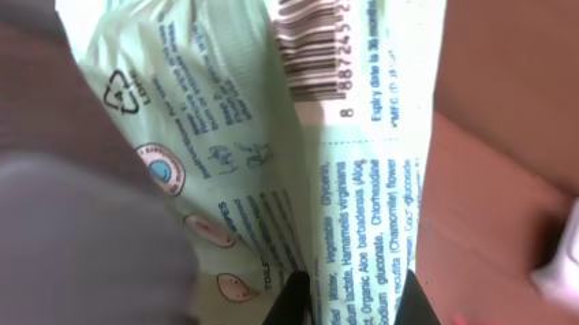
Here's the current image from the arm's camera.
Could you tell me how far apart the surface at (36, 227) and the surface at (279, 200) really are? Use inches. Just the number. 16.7
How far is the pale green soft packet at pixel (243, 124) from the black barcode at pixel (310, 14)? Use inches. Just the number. 1.2
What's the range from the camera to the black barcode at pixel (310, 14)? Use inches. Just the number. 2.7
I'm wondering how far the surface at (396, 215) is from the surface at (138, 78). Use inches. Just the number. 2.4
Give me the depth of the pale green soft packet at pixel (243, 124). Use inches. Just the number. 3.6
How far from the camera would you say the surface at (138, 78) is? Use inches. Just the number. 3.7
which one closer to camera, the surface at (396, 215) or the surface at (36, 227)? surface at (396, 215)
